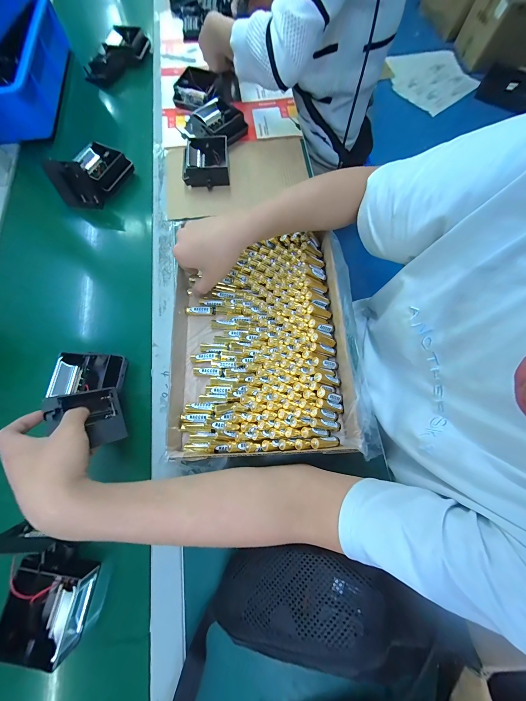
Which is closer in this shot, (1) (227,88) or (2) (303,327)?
(2) (303,327)

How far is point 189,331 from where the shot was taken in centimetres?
41.8

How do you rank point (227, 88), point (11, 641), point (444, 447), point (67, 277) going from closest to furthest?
point (444, 447) < point (11, 641) < point (227, 88) < point (67, 277)

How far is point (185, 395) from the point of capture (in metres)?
0.382

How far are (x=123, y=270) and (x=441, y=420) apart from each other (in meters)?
0.921

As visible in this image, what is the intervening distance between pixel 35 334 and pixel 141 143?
0.654 meters

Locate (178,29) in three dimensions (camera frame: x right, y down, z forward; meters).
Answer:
(-0.234, -0.885, 0.674)

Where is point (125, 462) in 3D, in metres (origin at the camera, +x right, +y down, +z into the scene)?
(-0.230, 0.188, 0.410)

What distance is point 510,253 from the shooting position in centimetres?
19.8

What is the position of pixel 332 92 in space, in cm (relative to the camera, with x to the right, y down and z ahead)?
(17.1, -63.0, 59.7)

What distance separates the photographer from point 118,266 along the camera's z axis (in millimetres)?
799

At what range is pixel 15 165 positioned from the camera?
0.549 m

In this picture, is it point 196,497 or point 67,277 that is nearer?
point 196,497

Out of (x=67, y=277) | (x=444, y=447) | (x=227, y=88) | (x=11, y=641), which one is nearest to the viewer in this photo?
(x=444, y=447)

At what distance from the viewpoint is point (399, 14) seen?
543 millimetres

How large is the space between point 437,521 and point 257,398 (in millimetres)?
227

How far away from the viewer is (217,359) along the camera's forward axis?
38.7 centimetres

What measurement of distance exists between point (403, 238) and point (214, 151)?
17.36 inches

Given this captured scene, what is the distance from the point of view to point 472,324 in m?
0.225

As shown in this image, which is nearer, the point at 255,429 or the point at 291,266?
the point at 255,429

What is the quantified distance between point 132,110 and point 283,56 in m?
0.540

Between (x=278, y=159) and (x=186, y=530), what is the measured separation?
67.4 cm

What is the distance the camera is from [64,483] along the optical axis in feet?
0.730
